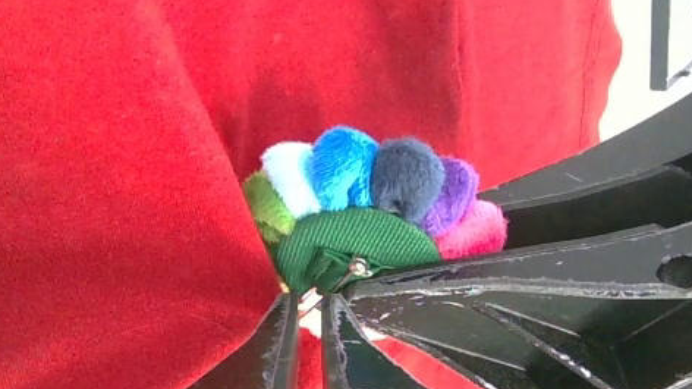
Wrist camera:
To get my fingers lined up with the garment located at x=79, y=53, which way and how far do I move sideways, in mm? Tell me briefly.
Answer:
Something like 47 mm to the left.
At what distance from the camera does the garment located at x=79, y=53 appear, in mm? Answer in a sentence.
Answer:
I'd say 118 mm.
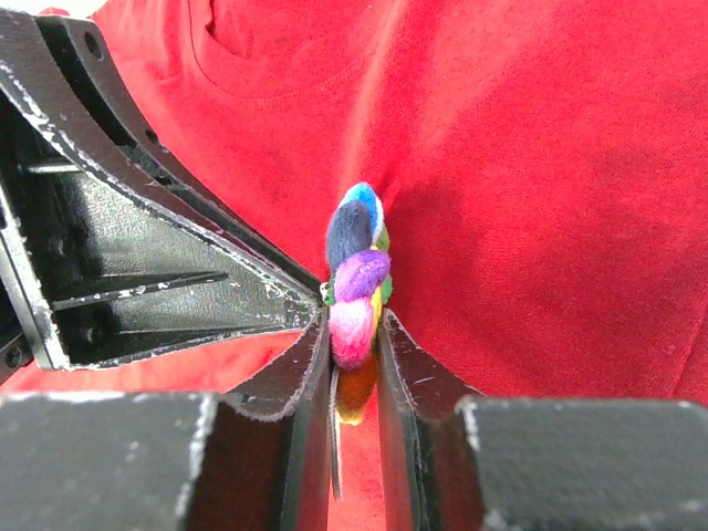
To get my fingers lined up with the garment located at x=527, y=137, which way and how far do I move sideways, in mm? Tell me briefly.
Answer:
Something like 51 mm to the right.
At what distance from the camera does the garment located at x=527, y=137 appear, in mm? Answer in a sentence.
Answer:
I'd say 128 mm.
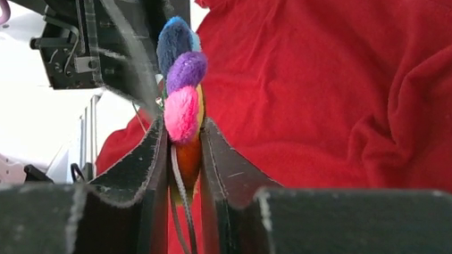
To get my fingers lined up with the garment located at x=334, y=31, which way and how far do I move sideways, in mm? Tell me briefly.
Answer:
Something like 125 mm to the right.
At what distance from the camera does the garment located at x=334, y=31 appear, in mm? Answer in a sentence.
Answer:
I'd say 296 mm.
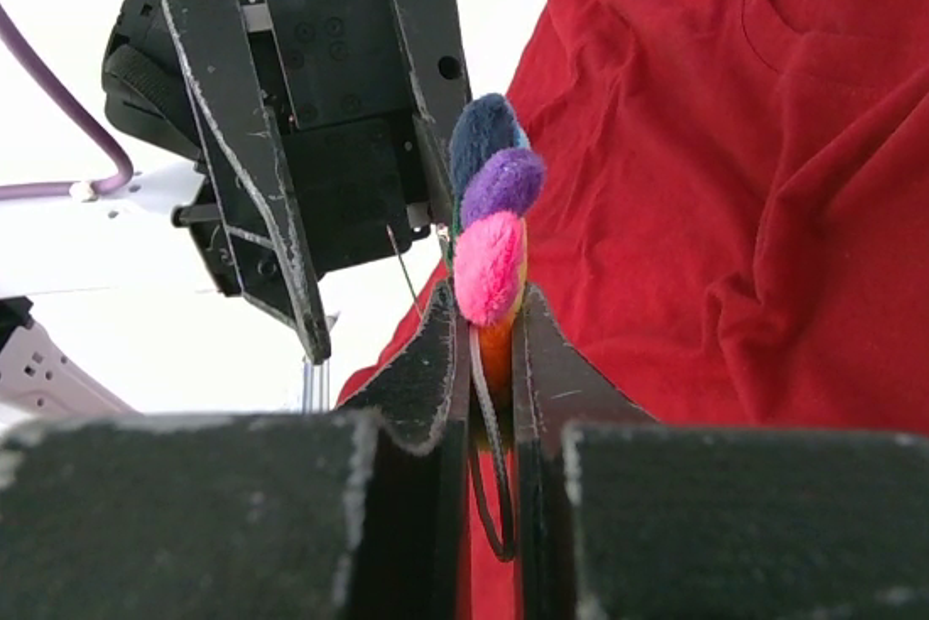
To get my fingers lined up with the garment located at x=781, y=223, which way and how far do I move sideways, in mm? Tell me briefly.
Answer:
Something like 104 mm to the right.
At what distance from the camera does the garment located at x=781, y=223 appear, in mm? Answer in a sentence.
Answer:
I'd say 243 mm.
